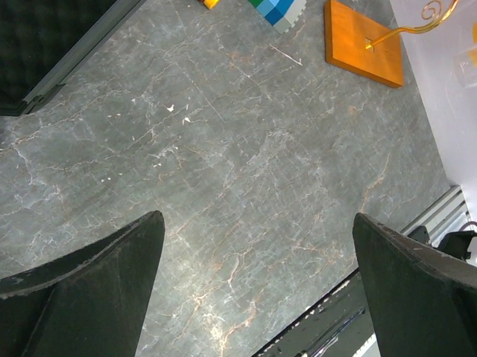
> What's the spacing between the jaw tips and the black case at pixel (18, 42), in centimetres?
approx 27.7 cm
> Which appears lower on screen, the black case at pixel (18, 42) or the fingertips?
the fingertips
